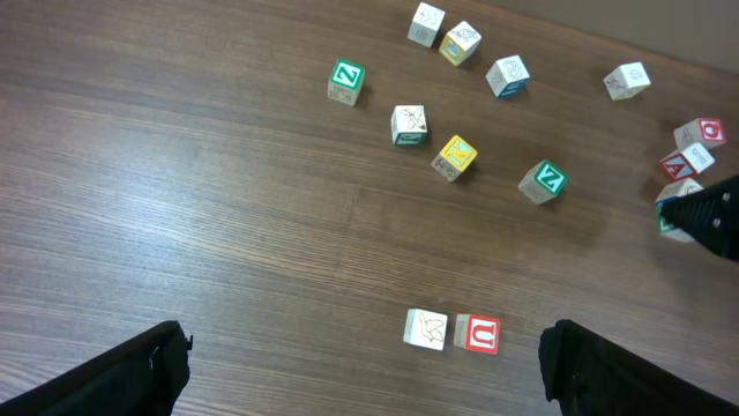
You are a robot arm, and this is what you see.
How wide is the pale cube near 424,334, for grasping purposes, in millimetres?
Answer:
34mm
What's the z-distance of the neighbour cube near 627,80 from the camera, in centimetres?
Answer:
43.2cm
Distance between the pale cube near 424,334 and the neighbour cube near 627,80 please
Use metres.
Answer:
0.377m
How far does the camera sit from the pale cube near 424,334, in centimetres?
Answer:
32.7cm
